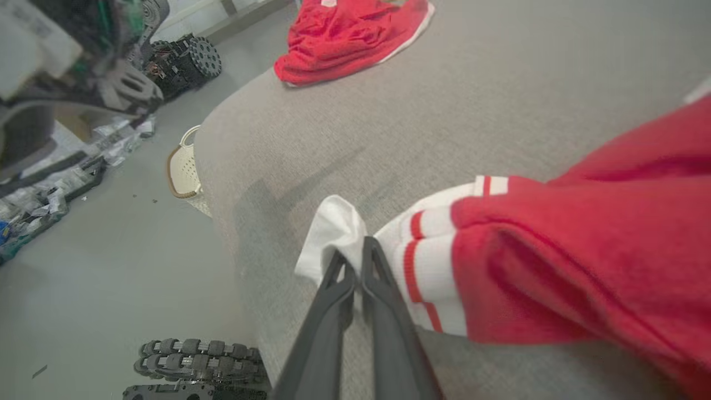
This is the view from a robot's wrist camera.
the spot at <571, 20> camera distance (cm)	24.3
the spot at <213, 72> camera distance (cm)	156.9
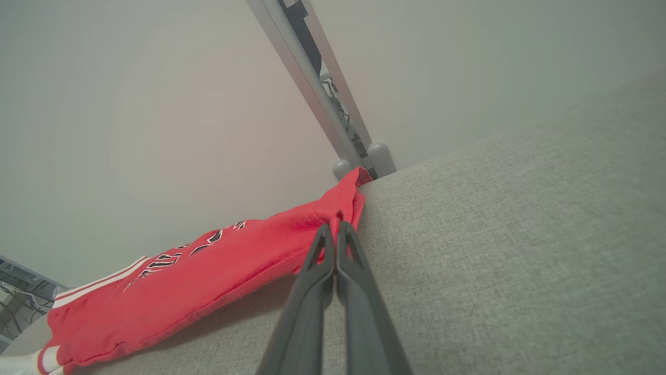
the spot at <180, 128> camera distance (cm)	43.0
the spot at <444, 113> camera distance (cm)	40.3
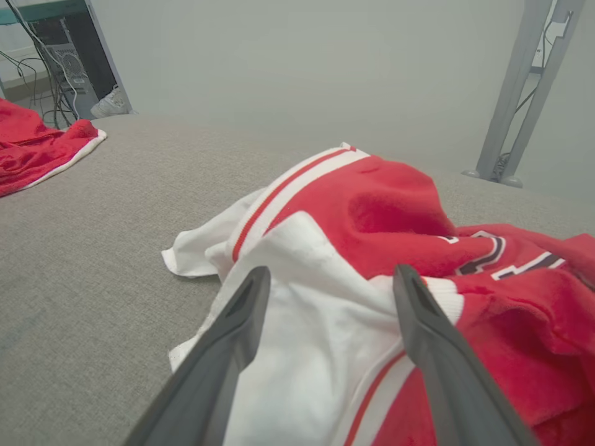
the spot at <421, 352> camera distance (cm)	7.5
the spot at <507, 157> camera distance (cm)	51.3
